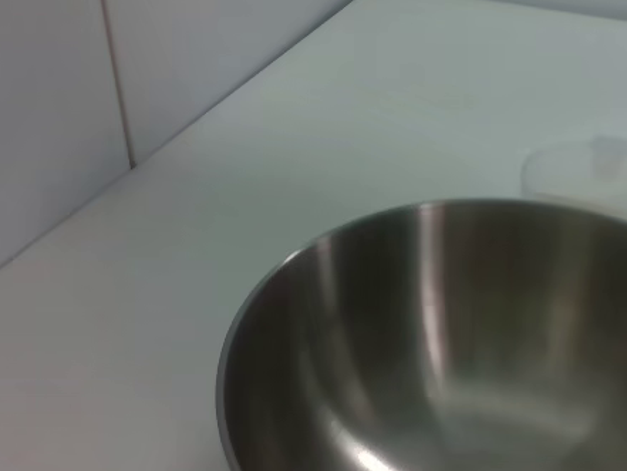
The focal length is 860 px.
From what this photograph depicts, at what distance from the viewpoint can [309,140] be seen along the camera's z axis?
631 millimetres

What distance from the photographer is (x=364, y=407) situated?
0.393m

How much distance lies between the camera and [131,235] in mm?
542

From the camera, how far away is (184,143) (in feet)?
2.077

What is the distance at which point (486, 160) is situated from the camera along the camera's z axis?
0.601m

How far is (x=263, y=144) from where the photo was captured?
0.630 metres

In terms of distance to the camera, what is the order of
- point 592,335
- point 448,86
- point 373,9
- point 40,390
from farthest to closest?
point 373,9, point 448,86, point 40,390, point 592,335

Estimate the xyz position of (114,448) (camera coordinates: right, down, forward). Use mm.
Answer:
(-92, 99, 405)

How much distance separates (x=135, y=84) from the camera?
1.922ft

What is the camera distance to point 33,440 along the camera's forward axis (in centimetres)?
41.2

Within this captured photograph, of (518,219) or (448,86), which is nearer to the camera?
(518,219)

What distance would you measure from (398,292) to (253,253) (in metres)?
0.144

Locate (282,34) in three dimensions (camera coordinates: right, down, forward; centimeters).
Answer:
(-2.7, -17.3, 75.2)

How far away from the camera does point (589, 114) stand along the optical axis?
2.131 ft

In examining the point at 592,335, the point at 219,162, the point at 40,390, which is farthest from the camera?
the point at 219,162

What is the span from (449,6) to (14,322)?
52.9cm

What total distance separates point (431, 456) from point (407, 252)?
92 mm

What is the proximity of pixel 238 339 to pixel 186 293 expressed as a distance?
0.547ft

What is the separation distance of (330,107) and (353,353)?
0.319m

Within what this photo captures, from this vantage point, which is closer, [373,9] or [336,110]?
[336,110]

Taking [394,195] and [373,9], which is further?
[373,9]

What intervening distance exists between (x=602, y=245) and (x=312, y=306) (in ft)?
0.438

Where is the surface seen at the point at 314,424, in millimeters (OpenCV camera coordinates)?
(1, 81, 372)
